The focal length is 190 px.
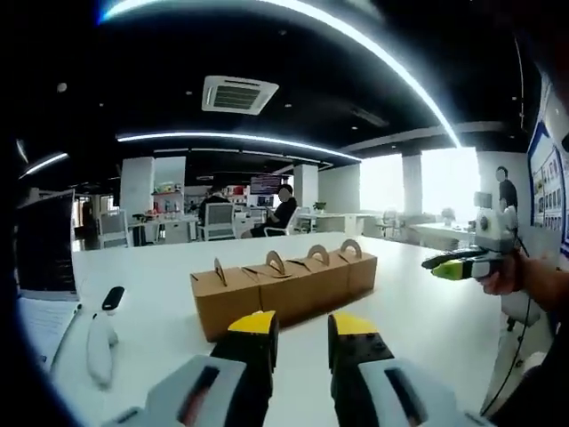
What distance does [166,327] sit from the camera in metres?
0.230

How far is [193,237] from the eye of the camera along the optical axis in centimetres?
281.7

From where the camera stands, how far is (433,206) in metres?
3.631

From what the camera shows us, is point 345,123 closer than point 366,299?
No

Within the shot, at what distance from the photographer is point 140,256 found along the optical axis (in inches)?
23.75

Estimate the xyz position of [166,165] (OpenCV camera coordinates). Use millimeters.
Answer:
(-2806, -1367, 3094)

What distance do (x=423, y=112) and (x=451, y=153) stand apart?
1549mm

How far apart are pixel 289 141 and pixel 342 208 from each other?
2716mm

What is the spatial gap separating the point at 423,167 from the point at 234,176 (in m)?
5.455

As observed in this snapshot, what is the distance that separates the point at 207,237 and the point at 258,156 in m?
3.619

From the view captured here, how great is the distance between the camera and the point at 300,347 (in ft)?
0.761

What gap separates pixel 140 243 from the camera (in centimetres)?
292.6

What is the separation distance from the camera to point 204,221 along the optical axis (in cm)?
249.3

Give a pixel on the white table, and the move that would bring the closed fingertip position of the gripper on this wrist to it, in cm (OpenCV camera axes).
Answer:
(427,320), offset (23.7, 11.6, 13.1)

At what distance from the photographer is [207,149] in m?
4.268

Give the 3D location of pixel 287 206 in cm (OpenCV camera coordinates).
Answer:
(-15.3, -30.2, 250.6)

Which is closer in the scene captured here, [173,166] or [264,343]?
[264,343]

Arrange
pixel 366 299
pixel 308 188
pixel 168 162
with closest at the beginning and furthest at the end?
pixel 366 299
pixel 168 162
pixel 308 188

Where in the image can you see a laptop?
[44, 244]
